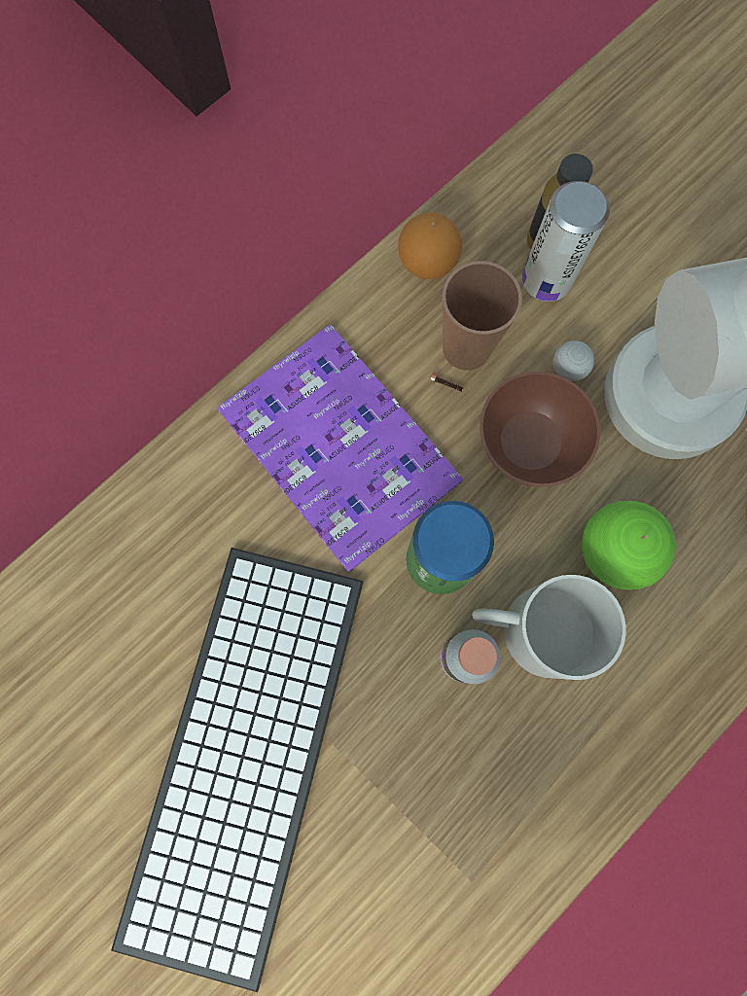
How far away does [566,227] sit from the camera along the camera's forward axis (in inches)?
25.95

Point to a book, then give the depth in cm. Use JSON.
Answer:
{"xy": [339, 446], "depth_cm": 74.1}

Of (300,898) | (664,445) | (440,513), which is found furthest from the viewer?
(664,445)

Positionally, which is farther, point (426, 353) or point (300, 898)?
point (426, 353)

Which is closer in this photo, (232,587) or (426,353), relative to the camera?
(232,587)

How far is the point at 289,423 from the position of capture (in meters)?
0.746

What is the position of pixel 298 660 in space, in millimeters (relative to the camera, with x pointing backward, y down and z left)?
(-689, 149, 69)

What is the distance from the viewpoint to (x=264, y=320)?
5.568 ft

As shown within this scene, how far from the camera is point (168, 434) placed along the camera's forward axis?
754mm

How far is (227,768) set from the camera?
669 mm

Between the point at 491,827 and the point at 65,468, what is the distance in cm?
127.0

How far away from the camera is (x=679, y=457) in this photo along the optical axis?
2.424ft

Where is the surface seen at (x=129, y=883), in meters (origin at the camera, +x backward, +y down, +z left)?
(-0.664, 0.340, 0.215)

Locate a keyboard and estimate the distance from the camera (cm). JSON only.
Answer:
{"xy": [239, 771], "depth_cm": 67.1}

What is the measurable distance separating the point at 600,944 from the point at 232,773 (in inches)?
43.77

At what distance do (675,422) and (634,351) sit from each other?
8.0 cm

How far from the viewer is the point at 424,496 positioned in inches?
28.76

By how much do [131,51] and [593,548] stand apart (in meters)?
1.789

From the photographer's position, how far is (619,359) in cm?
73.7
